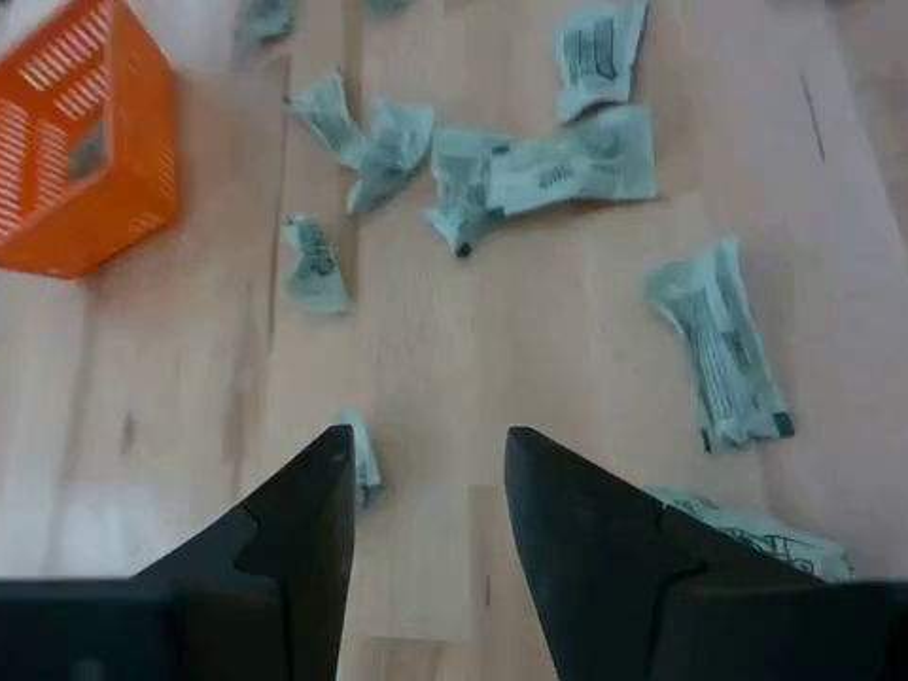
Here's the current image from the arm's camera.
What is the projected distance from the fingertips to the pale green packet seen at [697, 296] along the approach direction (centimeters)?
8.5
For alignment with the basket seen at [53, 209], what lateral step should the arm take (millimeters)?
165 left
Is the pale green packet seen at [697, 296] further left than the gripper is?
no
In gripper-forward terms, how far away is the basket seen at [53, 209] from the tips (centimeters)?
19.9
